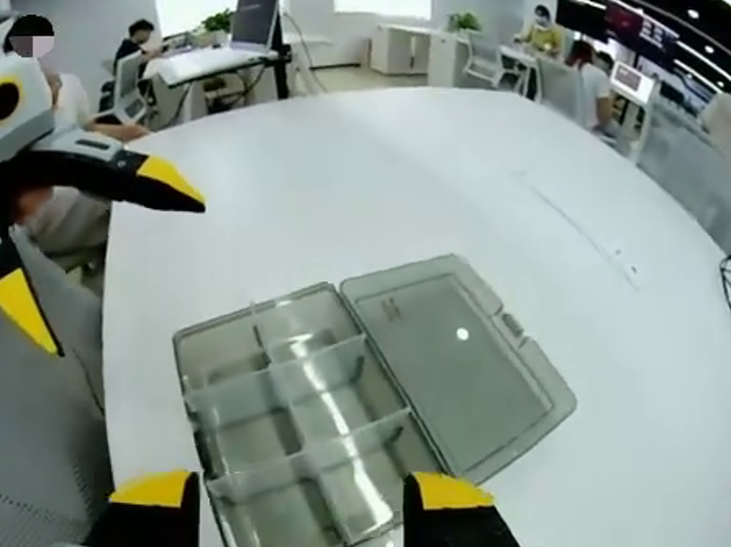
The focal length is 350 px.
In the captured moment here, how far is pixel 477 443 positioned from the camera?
182mm

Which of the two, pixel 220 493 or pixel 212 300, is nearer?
pixel 220 493

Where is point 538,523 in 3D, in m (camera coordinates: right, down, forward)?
(0.126, 0.156, 0.166)

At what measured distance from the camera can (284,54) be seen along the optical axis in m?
0.792

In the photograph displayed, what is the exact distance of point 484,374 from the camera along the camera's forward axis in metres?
0.221

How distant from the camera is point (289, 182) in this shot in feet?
1.417

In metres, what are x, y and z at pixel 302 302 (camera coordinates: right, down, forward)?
(-0.043, 0.020, 0.235)

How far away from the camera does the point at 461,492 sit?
0.281 ft

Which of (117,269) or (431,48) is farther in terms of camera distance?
(431,48)

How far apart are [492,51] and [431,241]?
3463 mm

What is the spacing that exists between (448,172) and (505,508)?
1.387 ft

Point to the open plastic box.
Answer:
(269, 462)

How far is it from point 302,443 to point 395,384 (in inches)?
2.83

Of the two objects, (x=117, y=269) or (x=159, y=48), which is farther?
(x=159, y=48)

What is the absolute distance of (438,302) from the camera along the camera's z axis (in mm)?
263

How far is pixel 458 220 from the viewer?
39.1cm

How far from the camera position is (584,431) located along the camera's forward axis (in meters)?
0.215

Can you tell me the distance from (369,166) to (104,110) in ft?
7.986
